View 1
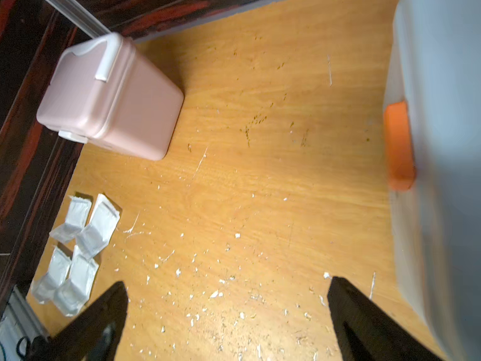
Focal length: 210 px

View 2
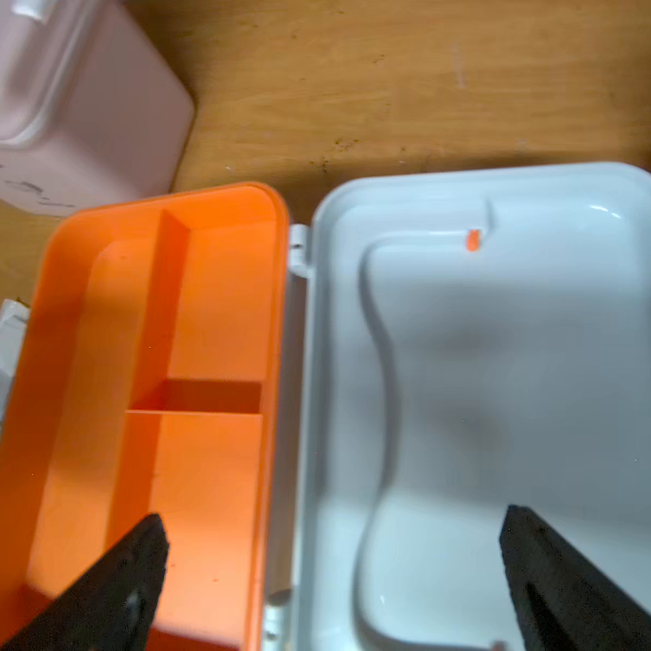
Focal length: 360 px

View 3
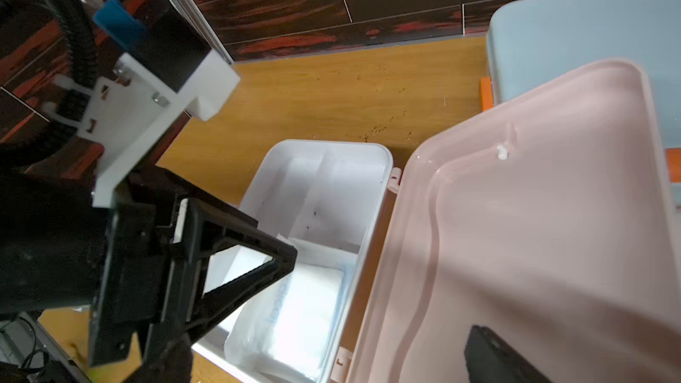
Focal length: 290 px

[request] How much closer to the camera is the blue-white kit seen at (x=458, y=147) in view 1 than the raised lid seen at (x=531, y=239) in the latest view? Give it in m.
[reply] 0.066 m.
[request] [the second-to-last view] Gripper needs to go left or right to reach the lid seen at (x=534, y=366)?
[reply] Right.
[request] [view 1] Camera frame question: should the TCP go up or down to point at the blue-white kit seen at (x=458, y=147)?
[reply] Up.
